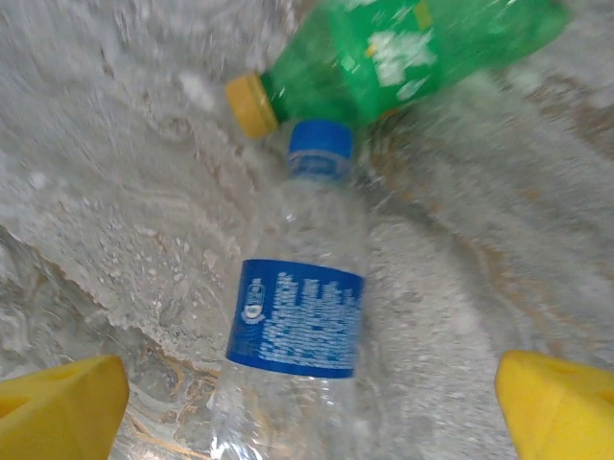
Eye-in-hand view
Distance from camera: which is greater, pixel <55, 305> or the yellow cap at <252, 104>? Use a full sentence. Comparing how far pixel <55, 305> and the yellow cap at <252, 104> are from the camera, the farther is pixel <55, 305>.
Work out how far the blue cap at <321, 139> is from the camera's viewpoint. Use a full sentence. As far as I can tell, the blue cap at <321, 139> is 171mm from the camera.
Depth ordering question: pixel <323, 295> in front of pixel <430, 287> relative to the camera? Yes.
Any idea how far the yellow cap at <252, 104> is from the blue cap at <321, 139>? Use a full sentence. The direct distance between the yellow cap at <252, 104> and the blue cap at <321, 139> works out to 36mm.
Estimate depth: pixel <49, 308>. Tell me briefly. The distance from the camera to pixel <49, 308> is 215mm.
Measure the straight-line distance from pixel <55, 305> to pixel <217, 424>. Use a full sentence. The actual distance between pixel <55, 305> and pixel <217, 424> is close to 117mm.
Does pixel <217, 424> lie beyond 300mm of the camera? No.
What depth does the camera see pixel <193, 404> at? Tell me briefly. The distance between the lens and pixel <193, 404> is 195mm.
